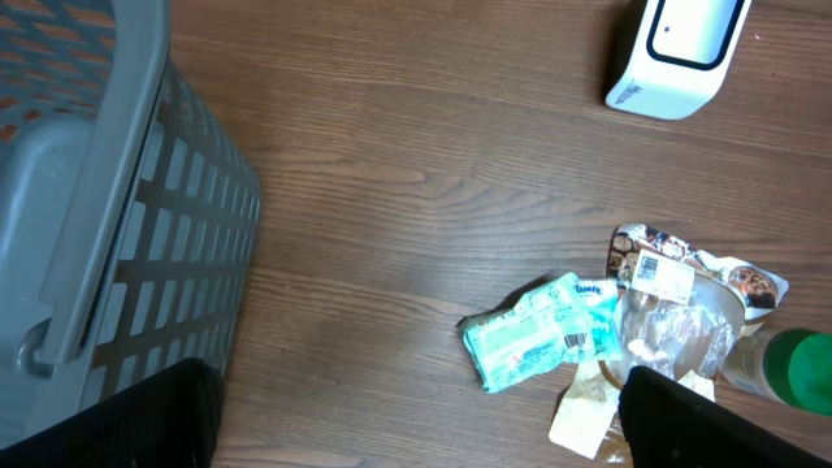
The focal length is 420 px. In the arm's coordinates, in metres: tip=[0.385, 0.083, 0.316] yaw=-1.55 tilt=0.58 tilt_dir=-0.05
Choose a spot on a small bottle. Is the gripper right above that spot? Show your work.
Small bottle: at (778, 362)
Going straight down, the gripper lands at: (400, 308)
Gap right in the picture: about 0.316 m
Gap up in the picture: about -0.040 m
Picture right, in the arm's axes = (cos(yaw), sin(yaw)) = (cos(-1.55), sin(-1.55)) = (0.021, -1.000)
Picture up, in the arm's axes = (-sin(yaw), cos(yaw)) = (1.000, 0.021)
Move = gap right * picture right + gap up * picture up = 0.316 * (0.021, -1.000) + (-0.040) * (1.000, 0.021) = (-0.033, -0.317) m
Goal = tip + move = (0.385, 0.083) + (-0.033, -0.317) = (0.352, -0.234) m
Distance to move = sqrt((-0.033)^2 + (-0.317)^2) = 0.319 m
Lined up (within 0.02 m)? 0.319 >= 0.02, so no
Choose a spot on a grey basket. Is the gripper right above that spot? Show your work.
Grey basket: at (131, 183)
Going straight down, the gripper lands at: (400, 308)
Gap right in the picture: about -0.103 m
Gap up in the picture: about 0.058 m
Picture right, in the arm's axes = (cos(yaw), sin(yaw)) = (cos(-1.55), sin(-1.55)) = (0.021, -1.000)
Picture up, in the arm's axes = (-sin(yaw), cos(yaw)) = (1.000, 0.021)
Move = gap right * picture right + gap up * picture up = -0.103 * (0.021, -1.000) + 0.058 * (1.000, 0.021) = (0.056, 0.104) m
Goal = tip + move = (0.385, 0.083) + (0.056, 0.104) = (0.441, 0.187) m
Distance to move = sqrt(0.056^2 + 0.104^2) = 0.118 m
Lined up (within 0.02 m)? 0.118 >= 0.02, so no
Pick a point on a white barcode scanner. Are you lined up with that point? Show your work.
White barcode scanner: at (680, 33)
Going straight down, the gripper lands at: (400, 308)
Gap right in the picture: about 0.246 m
Gap up in the picture: about 0.249 m
Picture right, in the arm's axes = (cos(yaw), sin(yaw)) = (cos(-1.55), sin(-1.55)) = (0.021, -1.000)
Picture up, in the arm's axes = (-sin(yaw), cos(yaw)) = (1.000, 0.021)
Move = gap right * picture right + gap up * picture up = 0.246 * (0.021, -1.000) + 0.249 * (1.000, 0.021) = (0.254, -0.241) m
Goal = tip + move = (0.385, 0.083) + (0.254, -0.241) = (0.639, -0.158) m
Distance to move = sqrt(0.254^2 + (-0.241)^2) = 0.350 m
Lined up (within 0.02 m)? 0.350 >= 0.02, so no
